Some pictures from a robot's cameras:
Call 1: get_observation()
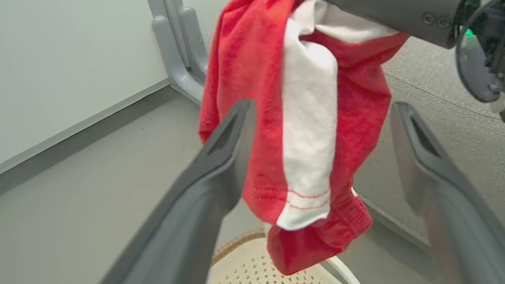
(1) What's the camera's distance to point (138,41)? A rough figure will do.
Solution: 782 millimeters
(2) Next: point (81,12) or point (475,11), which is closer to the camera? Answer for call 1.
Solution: Point (475,11)
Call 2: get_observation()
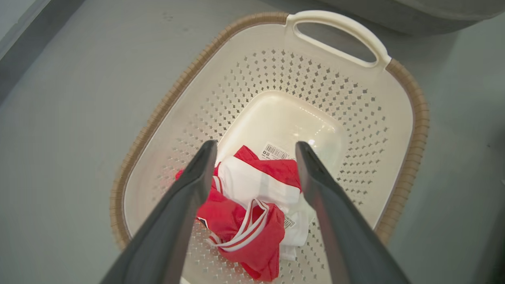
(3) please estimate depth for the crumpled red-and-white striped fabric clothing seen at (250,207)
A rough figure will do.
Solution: 249 millimeters
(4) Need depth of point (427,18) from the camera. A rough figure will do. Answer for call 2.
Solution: 258 millimeters
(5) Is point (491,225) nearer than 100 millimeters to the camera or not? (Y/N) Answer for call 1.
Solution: Y
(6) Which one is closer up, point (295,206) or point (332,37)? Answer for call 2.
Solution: Point (295,206)
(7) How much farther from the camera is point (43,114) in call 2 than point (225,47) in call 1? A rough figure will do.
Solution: 244 millimeters
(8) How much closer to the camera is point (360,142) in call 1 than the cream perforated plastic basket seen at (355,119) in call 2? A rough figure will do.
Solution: 113 millimeters
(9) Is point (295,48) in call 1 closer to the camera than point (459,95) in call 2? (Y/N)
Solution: Y
